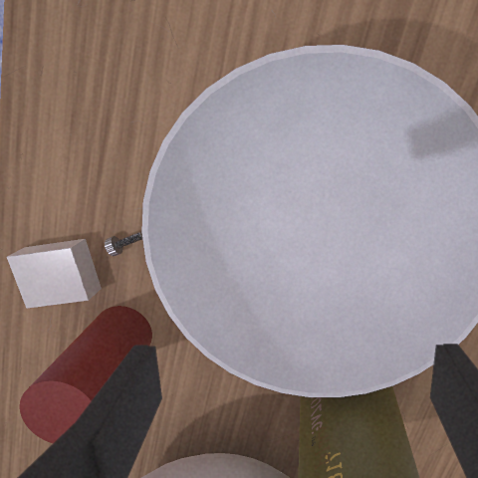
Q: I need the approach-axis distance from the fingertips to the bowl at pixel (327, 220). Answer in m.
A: 0.154 meters
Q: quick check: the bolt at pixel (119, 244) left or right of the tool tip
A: left
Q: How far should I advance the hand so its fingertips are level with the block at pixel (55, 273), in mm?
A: 146 millimeters
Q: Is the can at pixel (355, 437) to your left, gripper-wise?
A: no
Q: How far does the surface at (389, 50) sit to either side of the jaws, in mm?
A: right by 52 millimeters
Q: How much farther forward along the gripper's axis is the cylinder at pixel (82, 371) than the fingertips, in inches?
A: 3.7 inches
